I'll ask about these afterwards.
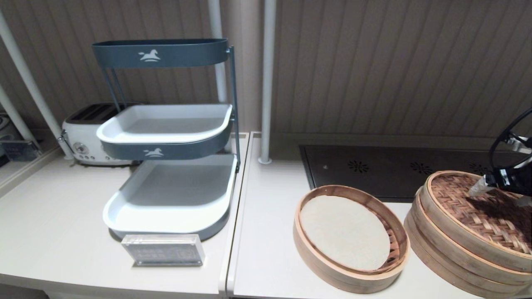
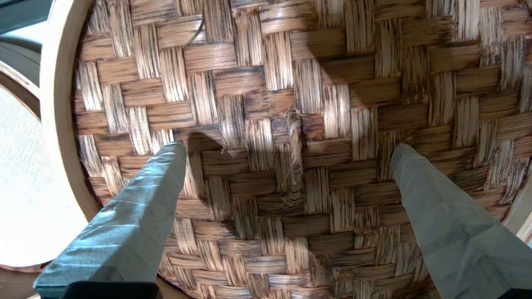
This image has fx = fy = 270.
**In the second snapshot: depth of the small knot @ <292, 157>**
137 mm.

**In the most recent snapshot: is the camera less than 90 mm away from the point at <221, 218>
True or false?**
False.

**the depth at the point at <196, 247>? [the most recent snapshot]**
162 mm.

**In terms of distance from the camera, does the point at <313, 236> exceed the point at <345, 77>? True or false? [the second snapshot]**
True.

